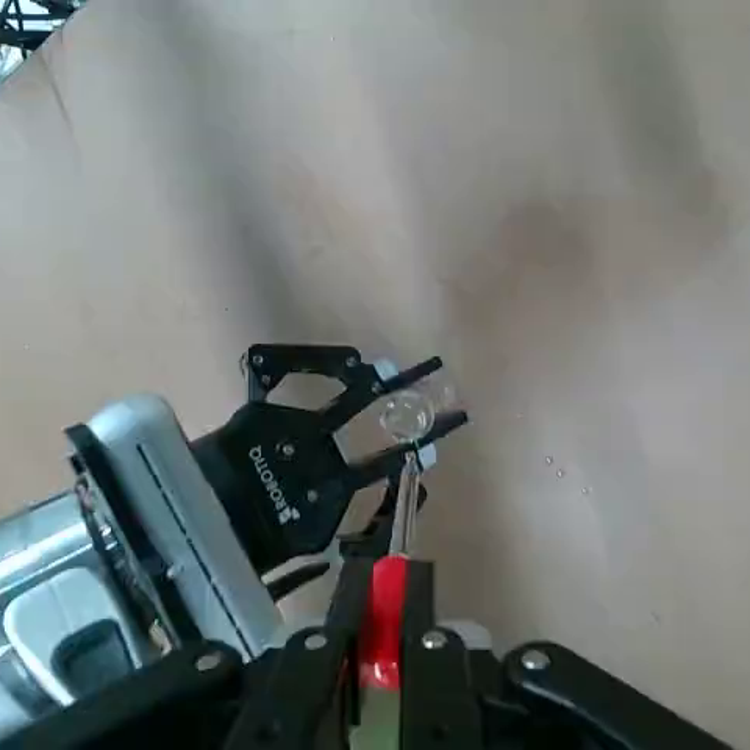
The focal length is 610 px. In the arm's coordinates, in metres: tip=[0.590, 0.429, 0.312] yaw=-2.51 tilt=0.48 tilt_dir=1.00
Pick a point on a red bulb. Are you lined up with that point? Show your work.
Red bulb: pixel (385, 621)
Going straight down, the gripper lands at: (607, 341)
Gap right in the picture ≈ 0.010 m (as if seen from straight overhead; perspective puts the point's pixel left of the landing spot)
Gap up in the picture ≈ 0.009 m (as if seen from straight overhead; perspective puts the point's pixel below the landing spot)
Picture right, in the arm's axes = (cos(yaw), sin(yaw)) = (cos(-2.51), sin(-2.51)) = (-0.807, -0.590)
Picture up, in the arm's axes = (-sin(yaw), cos(yaw)) = (0.590, -0.807)
Move = gap right × picture right + gap up × picture up = 0.010 × (-0.807, -0.590) + 0.009 × (0.590, -0.807) = (-0.003, -0.013) m
Goal = tip + move = (0.590, 0.429) + (-0.003, -0.013) = (0.587, 0.416) m
Length of the move = √((-0.003)² + (-0.013)²) = 0.013 m
Lined up (within 0.02 m)? 0.013 < 0.02, so yes
